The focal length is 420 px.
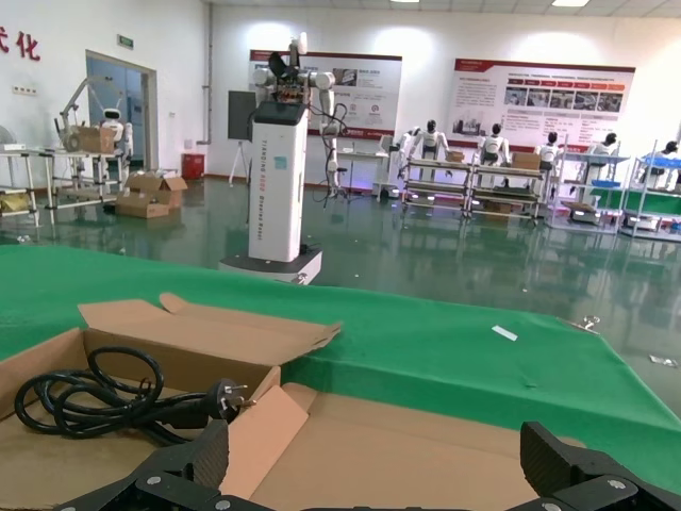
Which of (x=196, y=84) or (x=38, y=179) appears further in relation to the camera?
(x=196, y=84)

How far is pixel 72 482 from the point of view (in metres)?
0.335

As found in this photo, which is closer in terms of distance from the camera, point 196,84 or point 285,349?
point 285,349

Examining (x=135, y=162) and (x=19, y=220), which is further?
(x=135, y=162)

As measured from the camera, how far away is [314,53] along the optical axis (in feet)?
20.851

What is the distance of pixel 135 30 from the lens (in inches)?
221.62

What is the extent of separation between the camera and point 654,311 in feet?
10.145

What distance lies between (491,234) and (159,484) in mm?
5254

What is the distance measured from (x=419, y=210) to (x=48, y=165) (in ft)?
15.000

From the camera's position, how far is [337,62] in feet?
20.704

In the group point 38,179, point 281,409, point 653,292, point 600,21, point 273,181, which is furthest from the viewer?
point 600,21

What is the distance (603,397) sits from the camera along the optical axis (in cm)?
50.4

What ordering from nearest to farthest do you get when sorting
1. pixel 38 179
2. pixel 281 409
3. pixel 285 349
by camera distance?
pixel 281 409 < pixel 285 349 < pixel 38 179

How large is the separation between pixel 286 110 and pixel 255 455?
7.876 feet

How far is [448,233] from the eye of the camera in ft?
16.215

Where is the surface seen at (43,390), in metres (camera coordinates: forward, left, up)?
(0.406, 0.295, -0.130)

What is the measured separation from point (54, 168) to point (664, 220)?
24.746 feet

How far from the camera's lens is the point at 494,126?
6151 millimetres

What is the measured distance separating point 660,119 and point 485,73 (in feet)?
8.073

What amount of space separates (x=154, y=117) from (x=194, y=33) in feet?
5.151

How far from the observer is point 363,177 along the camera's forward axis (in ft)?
21.424

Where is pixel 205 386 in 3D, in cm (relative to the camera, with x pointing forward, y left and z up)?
(46.1, 15.2, -14.3)

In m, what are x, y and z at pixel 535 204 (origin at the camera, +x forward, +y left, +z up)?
(5.777, -2.685, 0.739)
